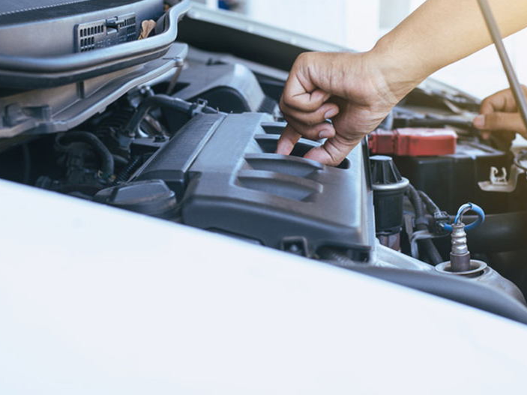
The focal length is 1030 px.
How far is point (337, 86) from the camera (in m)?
1.731
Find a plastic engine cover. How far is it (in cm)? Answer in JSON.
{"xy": [264, 186], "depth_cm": 149.6}
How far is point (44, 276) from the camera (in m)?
1.283
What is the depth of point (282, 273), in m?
1.275
